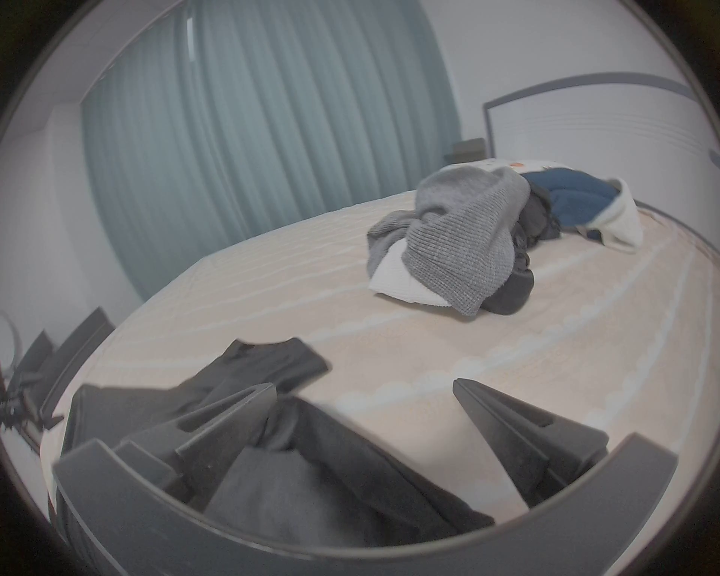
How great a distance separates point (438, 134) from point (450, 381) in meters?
1.63

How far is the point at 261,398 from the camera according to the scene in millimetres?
77

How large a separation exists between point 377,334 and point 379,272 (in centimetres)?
7.1

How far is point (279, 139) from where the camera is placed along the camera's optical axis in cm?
100.2

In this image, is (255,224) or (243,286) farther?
(255,224)

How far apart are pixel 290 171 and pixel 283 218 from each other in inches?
12.42

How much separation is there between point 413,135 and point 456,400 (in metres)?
1.53

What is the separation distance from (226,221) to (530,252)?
63.81 inches

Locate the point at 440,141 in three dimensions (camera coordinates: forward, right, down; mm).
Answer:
(1152, 592, -1069)

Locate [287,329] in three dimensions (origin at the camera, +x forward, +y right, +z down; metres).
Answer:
(0.208, -0.081, 0.047)

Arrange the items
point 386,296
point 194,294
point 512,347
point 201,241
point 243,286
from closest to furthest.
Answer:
point 512,347 < point 386,296 < point 243,286 < point 194,294 < point 201,241

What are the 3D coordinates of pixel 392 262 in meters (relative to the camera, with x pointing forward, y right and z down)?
(0.203, 0.036, -0.027)

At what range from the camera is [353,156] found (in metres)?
1.12

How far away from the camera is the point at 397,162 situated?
1166mm

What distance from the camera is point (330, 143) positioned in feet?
3.47

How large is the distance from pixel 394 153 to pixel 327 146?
0.45 meters

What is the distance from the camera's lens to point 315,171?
1.14 metres

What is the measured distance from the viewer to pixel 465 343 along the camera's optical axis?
138mm

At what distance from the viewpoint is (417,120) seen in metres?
1.05

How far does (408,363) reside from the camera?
138 mm

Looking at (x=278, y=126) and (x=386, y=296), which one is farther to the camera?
(x=278, y=126)

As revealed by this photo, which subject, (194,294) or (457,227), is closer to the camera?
(457,227)

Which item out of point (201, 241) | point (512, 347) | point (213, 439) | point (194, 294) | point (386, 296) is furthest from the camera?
point (201, 241)
